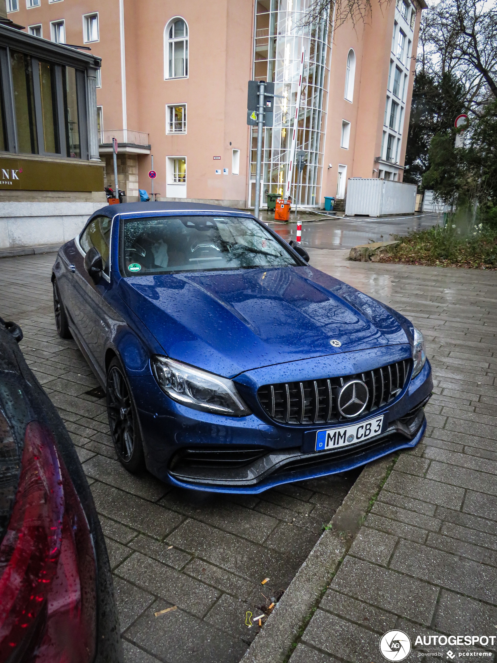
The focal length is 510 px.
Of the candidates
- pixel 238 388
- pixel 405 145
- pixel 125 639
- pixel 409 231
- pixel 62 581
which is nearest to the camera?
pixel 62 581

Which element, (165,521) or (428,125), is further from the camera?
(428,125)

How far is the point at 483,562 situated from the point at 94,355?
106 inches

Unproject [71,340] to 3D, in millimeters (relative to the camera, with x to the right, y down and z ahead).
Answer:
(-1906, 95, 5543)

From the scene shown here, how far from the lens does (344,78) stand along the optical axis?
120ft

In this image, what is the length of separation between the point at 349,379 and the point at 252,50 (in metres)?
33.6

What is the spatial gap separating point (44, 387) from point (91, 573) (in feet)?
10.9

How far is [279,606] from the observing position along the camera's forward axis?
2027 millimetres

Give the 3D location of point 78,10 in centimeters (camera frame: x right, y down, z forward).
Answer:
(-1082, -2040, 3269)

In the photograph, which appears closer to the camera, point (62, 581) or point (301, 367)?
point (62, 581)

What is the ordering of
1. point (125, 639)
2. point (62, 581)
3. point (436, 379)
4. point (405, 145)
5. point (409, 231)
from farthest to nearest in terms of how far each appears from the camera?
point (405, 145), point (409, 231), point (436, 379), point (125, 639), point (62, 581)

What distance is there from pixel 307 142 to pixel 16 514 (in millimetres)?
35857

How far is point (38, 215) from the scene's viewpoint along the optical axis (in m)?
11.9

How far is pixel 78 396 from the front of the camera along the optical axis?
413 cm

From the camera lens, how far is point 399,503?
2.74 m

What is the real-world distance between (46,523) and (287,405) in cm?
156

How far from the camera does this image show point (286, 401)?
2564mm

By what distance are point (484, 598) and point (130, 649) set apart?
1.42 meters

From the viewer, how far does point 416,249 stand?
12758 mm

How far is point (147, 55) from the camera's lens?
105ft

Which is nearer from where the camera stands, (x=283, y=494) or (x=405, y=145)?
(x=283, y=494)

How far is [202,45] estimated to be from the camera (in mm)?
30000

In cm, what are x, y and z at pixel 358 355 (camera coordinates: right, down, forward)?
(60, 13, 279)
